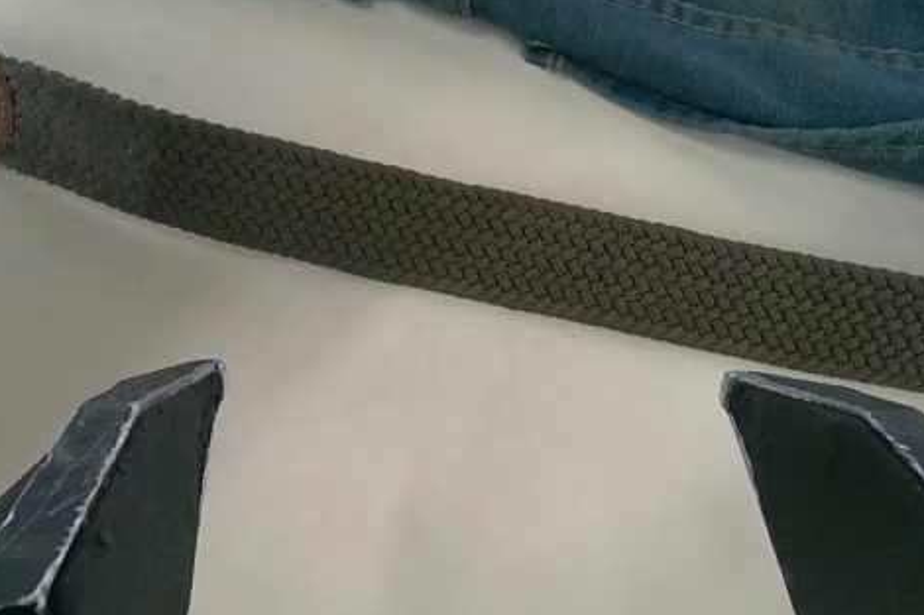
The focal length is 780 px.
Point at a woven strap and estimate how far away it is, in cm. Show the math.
Pixel: (372, 219)
Edge pixels: (473, 296), (498, 191)
Span in the image = √((498 - 473)² + (296 - 191)²) = 108 px
Real span ≈ 2.9 cm
Distance = focal length · real span / span in the image = 780 · 2.9 / 108 = 20.9 cm
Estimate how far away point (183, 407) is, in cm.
8.7
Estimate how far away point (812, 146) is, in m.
0.230
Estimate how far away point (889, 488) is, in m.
0.071
